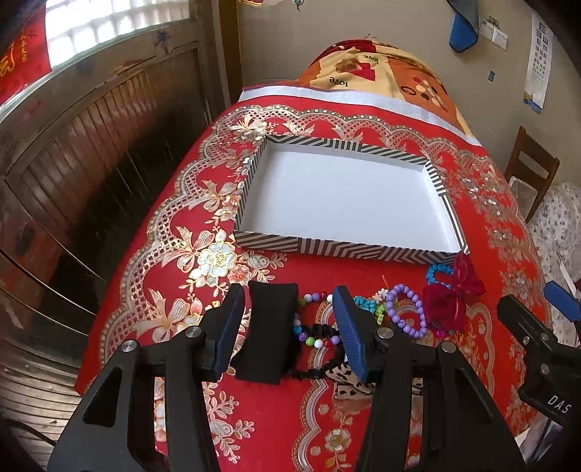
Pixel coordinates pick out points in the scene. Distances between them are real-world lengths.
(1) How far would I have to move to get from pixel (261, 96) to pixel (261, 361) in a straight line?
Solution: Just about 0.556 metres.
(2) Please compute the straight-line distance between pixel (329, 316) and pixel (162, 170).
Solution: Estimated: 0.524 metres.
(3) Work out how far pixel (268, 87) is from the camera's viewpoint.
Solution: Its depth is about 0.483 metres.
